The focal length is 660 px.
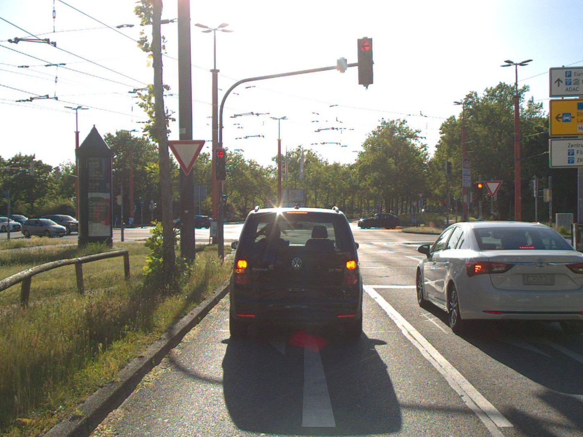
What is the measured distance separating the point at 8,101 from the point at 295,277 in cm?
1774

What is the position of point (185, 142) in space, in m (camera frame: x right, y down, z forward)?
(-2.32, -1.58, 14.50)

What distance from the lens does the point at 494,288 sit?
816 centimetres

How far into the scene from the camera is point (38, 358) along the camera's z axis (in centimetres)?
597

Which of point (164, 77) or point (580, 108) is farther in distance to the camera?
point (580, 108)

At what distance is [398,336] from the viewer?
8.59 m

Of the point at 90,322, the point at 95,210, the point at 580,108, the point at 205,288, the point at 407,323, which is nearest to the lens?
the point at 90,322

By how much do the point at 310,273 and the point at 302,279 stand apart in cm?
14

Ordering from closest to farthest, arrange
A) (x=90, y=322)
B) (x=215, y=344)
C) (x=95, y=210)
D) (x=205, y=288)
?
(x=90, y=322)
(x=215, y=344)
(x=205, y=288)
(x=95, y=210)

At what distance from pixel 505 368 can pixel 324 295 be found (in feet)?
7.34

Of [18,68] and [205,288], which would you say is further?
[18,68]

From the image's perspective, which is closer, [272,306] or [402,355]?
[402,355]

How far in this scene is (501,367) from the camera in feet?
22.1

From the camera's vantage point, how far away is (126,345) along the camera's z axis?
701 centimetres

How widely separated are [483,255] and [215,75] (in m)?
33.6

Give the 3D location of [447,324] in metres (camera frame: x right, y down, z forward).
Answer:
(2.26, 1.46, 9.50)

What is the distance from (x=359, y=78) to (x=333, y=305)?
9.98 meters

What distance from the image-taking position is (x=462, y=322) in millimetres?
8745

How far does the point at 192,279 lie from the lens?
45.0ft

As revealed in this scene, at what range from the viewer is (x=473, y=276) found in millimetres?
8411

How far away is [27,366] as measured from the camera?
5.39m

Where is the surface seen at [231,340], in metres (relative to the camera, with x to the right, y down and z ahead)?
(-0.74, 1.44, 8.18)

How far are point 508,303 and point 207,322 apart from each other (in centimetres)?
423
